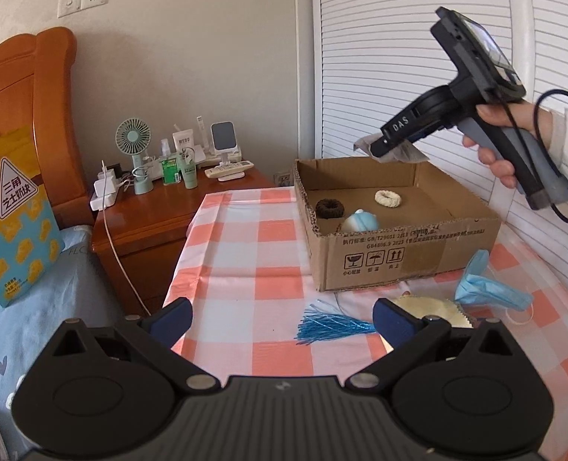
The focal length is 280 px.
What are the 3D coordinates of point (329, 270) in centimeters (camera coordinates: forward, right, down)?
(27.9, 4.6, 4.0)

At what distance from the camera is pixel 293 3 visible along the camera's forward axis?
77.0 centimetres

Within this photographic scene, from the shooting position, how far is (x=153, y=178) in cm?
74.2

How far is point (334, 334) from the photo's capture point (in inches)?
9.91

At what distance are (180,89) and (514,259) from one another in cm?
97.1

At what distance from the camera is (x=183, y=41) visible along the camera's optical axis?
2.298 ft

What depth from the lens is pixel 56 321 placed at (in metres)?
0.34

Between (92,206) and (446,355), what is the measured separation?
78.0cm

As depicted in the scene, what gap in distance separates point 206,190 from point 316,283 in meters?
0.48

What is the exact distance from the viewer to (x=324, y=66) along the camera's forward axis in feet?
2.86

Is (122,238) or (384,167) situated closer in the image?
(384,167)

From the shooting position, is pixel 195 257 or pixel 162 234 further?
pixel 162 234

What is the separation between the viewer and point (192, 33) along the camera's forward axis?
0.70 m

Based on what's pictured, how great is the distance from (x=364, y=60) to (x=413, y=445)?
883 mm

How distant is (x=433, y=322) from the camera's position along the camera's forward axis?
0.283ft

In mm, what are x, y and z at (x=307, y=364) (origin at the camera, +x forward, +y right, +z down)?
(227, 21, 119)

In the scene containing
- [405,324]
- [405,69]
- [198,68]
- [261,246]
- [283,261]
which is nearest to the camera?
[405,324]

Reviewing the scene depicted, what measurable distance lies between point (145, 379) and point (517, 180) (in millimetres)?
283

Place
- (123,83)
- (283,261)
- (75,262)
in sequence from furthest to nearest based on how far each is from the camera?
(123,83) → (75,262) → (283,261)

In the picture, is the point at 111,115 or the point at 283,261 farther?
the point at 111,115

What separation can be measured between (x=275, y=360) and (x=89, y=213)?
0.66 metres

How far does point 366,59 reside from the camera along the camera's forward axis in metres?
0.68

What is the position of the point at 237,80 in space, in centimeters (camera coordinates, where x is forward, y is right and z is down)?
(85.3, -16.1, -51.8)
